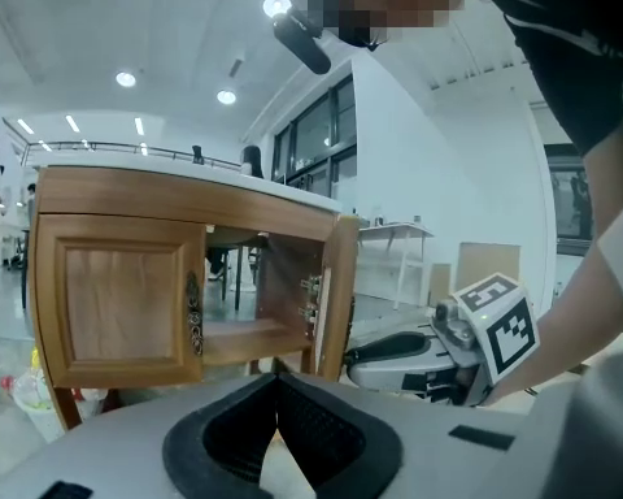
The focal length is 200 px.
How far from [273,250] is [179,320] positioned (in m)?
0.447

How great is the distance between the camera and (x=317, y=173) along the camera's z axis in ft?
14.203

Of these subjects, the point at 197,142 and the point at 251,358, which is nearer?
the point at 251,358

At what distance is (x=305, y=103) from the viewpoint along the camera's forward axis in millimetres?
4533

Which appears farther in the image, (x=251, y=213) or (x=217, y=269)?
(x=217, y=269)

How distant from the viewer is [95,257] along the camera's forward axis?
0.590 ft

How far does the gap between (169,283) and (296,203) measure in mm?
290

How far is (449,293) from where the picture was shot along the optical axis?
190.8cm

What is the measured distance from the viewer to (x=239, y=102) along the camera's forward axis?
4706 millimetres

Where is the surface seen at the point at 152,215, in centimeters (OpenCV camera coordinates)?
(-23.7, -6.0, 23.7)

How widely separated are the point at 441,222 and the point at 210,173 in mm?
2426

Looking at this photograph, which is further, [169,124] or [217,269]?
[169,124]

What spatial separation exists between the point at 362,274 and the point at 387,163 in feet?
5.223

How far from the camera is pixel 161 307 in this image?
0.240 metres

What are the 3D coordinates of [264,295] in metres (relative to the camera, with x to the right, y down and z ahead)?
(-0.174, 0.171, 0.694)

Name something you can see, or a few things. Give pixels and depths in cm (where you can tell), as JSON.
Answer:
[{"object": "opened door", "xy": [335, 295]}, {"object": "cabinet", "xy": [183, 192], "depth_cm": 26.8}]

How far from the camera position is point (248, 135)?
19.238 ft

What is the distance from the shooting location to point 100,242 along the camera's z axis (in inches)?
7.28
